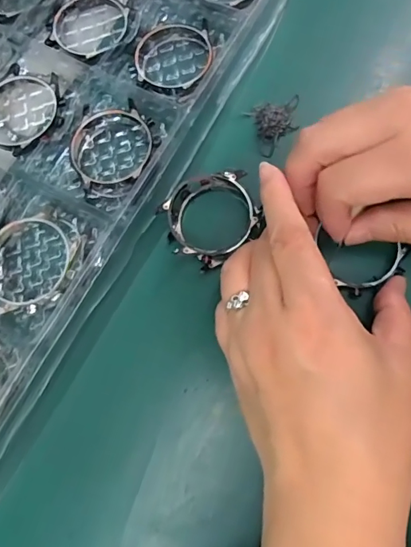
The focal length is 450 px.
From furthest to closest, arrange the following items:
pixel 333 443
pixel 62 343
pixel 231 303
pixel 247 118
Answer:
pixel 247 118
pixel 62 343
pixel 231 303
pixel 333 443

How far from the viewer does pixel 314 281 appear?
18.2 cm

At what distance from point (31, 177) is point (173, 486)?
0.17 m

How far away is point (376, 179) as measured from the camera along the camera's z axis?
18.5cm

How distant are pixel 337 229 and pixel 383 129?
0.177ft

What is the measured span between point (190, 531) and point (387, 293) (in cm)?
14.3

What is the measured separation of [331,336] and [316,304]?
0.01m

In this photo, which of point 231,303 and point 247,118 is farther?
point 247,118

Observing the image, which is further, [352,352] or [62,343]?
[62,343]

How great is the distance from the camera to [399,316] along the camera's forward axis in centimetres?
21.1

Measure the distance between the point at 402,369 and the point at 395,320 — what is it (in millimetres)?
29

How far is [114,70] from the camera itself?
25.6 centimetres

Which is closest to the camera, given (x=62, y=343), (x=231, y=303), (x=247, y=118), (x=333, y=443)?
(x=333, y=443)

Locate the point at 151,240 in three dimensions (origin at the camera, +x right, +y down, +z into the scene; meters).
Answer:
(-0.030, -0.019, 0.250)

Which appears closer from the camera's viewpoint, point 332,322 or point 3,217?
point 332,322

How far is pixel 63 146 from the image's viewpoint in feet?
0.81

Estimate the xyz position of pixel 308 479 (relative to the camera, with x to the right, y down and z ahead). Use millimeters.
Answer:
(38, 76, 178)

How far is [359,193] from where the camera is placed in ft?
0.63

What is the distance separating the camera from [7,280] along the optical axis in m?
0.24

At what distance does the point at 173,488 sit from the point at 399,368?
118 mm

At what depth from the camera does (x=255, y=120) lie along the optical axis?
26.2 centimetres

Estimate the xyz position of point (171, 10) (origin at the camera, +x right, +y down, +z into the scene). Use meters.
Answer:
(-0.021, -0.165, 0.263)

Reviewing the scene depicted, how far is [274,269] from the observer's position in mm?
192
